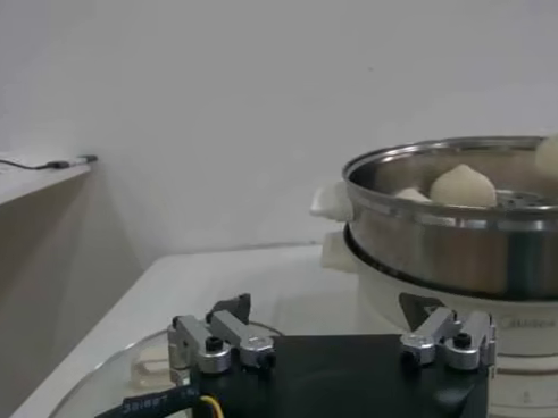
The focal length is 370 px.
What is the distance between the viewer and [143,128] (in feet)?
2.424

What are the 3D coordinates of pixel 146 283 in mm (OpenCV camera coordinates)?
(-240, 135, 694)

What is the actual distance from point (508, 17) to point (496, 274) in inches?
20.72

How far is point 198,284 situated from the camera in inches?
26.14

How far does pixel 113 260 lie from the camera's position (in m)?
0.836

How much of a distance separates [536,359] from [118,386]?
0.438 meters

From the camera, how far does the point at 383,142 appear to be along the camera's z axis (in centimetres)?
68.4

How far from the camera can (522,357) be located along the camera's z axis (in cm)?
28.0

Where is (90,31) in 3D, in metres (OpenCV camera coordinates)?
(-0.337, -0.318, 0.693)

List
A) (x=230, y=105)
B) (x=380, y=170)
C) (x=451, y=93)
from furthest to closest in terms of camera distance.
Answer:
(x=230, y=105) > (x=451, y=93) > (x=380, y=170)

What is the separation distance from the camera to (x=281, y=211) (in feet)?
2.478

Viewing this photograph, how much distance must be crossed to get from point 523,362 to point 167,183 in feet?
2.177

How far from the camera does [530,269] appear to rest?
0.817 feet

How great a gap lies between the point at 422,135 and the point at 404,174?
0.236m

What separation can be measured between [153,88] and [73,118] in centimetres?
17.8

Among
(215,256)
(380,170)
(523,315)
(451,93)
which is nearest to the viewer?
(523,315)

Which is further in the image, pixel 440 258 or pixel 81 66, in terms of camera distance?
pixel 81 66

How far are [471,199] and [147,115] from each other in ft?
1.937

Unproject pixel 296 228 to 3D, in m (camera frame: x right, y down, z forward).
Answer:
(0.036, 0.040, 0.763)

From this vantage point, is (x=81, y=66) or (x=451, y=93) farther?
(x=81, y=66)

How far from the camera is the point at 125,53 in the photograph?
2.290ft

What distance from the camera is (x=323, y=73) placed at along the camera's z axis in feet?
2.158
